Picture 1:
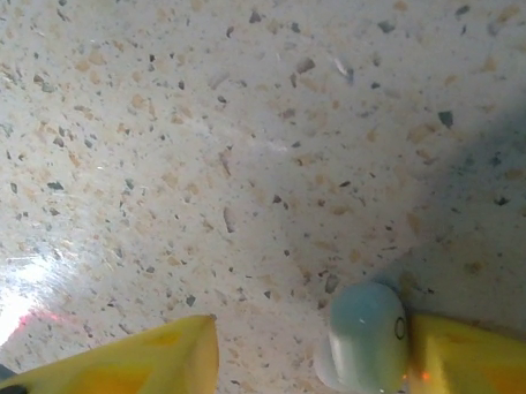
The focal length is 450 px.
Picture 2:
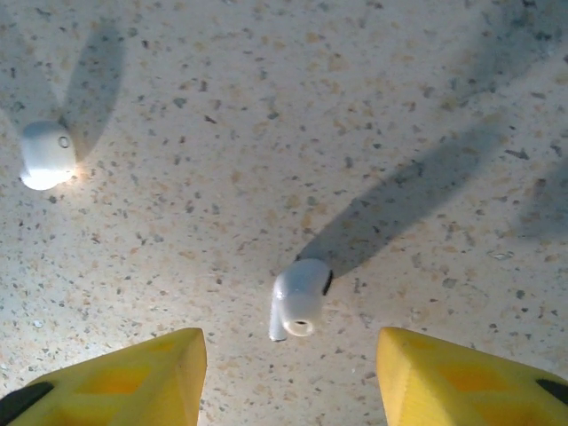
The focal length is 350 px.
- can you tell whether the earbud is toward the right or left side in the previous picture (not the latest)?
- Right.
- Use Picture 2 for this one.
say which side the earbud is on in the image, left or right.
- Left.
